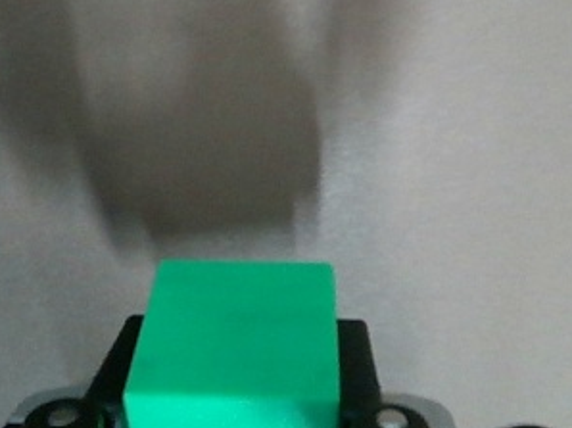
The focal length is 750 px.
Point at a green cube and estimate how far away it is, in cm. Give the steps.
Pixel: (237, 386)
Endpoints: (123, 395), (338, 395)
Size in pixels = 338 - 123 = 215 px
Physical size ≈ 3.4 cm
Depth = focal length * physical size / size in pixels = 750 * 3.4 / 215 = 11.9 cm
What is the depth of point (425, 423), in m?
0.117
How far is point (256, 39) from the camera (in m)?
0.163
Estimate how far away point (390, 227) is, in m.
0.188
